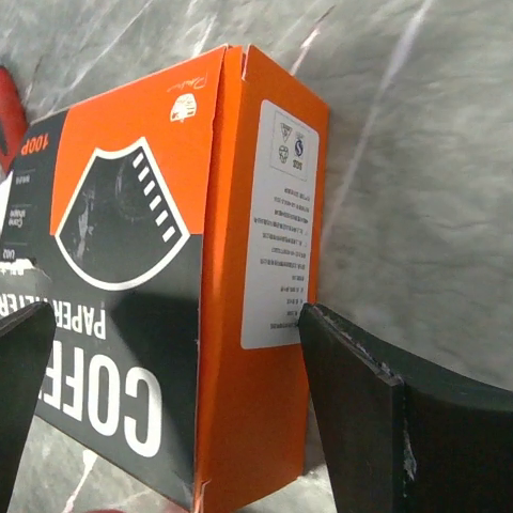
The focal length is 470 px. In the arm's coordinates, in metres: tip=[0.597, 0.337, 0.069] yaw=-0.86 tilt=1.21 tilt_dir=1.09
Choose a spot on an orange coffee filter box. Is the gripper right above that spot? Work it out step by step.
Orange coffee filter box: at (160, 289)
Spot straight below the gripper: (176, 312)
Gap right in the image ≈ 0.007 m, ignoring height (the point only appears left of the landing spot because of the viewpoint)
Gap up in the image ≈ 0.006 m
Image right, in the arm's axes = (cos(yaw), sin(yaw)) = (cos(-0.86), sin(-0.86)) = (0.652, -0.758)
Image up, in the arm's axes = (-sin(yaw), cos(yaw)) = (0.758, 0.652)
Move = gap right × image right + gap up × image up = 0.007 × (0.652, -0.758) + 0.006 × (0.758, 0.652) = (0.009, -0.001) m
Target = tip + move = (0.597, 0.337) + (0.009, -0.001) = (0.606, 0.336) m
Distance to move = √(0.009² + (-0.001)²) = 0.009 m
Lined up (within 0.02 m)? 0.009 < 0.02, so yes
